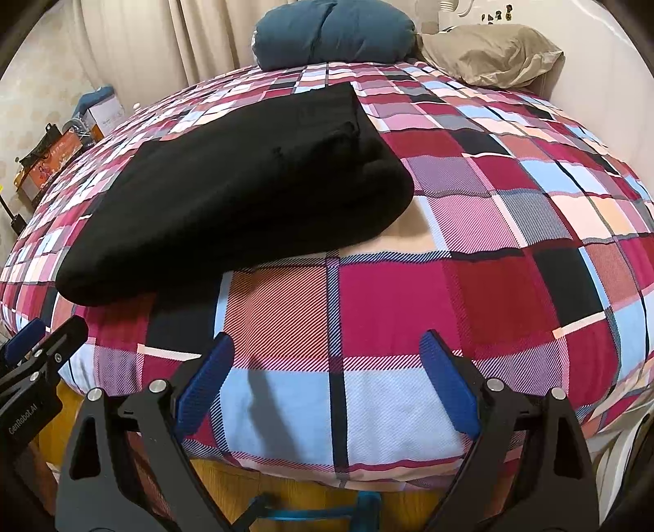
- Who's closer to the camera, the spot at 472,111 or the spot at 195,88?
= spot at 472,111
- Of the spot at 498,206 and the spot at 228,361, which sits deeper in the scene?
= spot at 498,206
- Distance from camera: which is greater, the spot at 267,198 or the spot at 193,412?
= spot at 267,198
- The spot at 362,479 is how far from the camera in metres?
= 0.078
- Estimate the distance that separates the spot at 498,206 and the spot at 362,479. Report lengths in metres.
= 0.181
